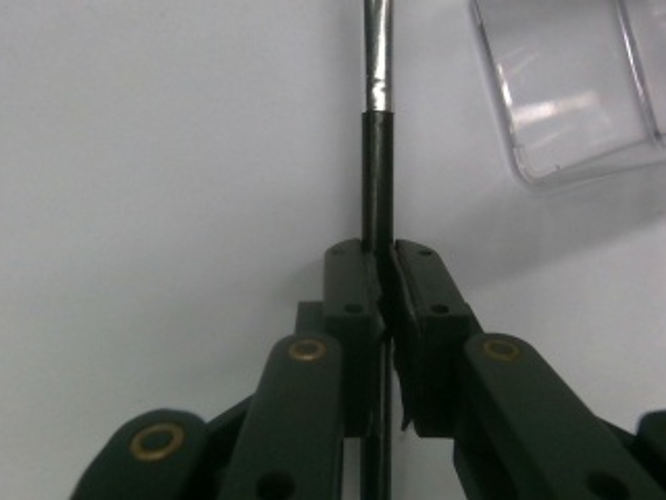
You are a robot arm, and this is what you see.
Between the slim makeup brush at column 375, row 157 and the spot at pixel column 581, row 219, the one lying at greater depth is the spot at pixel column 581, row 219.
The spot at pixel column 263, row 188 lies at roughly 4.6 inches from the camera.
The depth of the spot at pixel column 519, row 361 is 2.7 inches.
